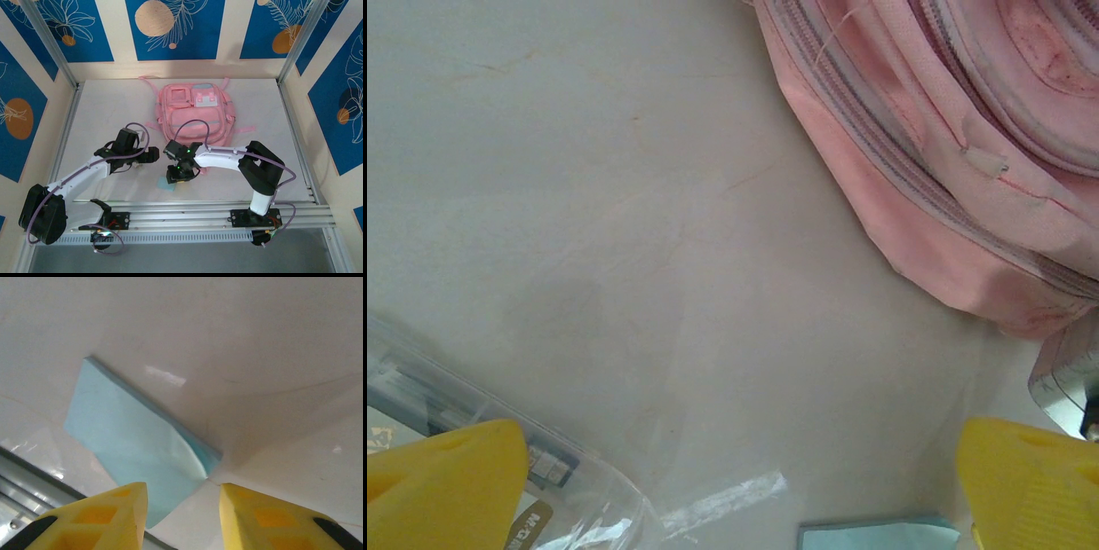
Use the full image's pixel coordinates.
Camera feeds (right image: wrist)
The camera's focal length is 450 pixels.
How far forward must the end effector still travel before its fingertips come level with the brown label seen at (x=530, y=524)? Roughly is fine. 0.02 m in the pointing direction.
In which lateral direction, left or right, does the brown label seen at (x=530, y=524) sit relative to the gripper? Going by the photo, left.
